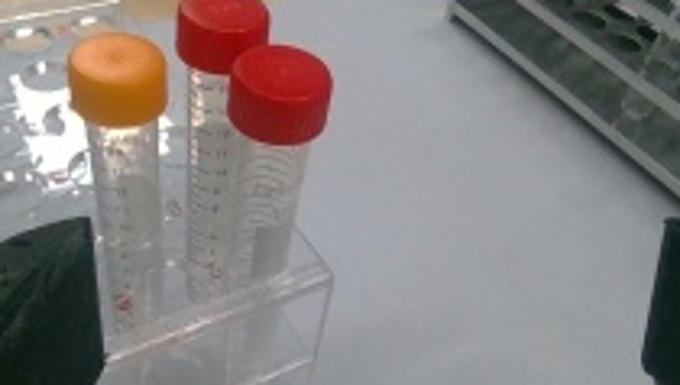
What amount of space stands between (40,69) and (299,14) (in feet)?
0.711

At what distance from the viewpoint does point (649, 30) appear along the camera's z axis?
36.4 centimetres

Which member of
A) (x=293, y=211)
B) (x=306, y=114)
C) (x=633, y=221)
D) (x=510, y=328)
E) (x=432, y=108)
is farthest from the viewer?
(x=432, y=108)

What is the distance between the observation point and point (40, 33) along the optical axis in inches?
9.55

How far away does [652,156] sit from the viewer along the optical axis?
339 mm

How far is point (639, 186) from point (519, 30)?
11.4cm

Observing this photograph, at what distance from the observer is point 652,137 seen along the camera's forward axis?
343mm

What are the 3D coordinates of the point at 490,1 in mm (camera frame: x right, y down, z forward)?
(86, -109, 419)

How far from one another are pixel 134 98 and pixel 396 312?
151 mm

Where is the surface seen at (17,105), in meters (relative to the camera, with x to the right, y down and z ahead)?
(-0.099, -0.027, 0.213)

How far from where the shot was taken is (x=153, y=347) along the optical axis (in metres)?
0.158

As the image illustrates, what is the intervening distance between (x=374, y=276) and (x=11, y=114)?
14.3 cm

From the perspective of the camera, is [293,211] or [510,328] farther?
[510,328]

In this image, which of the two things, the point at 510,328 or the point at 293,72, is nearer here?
the point at 293,72

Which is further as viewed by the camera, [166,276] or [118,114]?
[166,276]

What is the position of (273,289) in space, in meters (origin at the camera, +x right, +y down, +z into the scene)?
(-0.017, 0.024, 0.174)

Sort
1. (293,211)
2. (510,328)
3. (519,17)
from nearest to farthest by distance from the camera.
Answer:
(293,211) → (510,328) → (519,17)

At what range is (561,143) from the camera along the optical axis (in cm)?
36.3

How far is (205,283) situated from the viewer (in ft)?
0.570

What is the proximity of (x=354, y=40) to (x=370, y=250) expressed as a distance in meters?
0.163

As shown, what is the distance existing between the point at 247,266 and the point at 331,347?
8.6 cm

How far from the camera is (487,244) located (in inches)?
11.83

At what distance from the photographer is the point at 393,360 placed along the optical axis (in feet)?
0.814
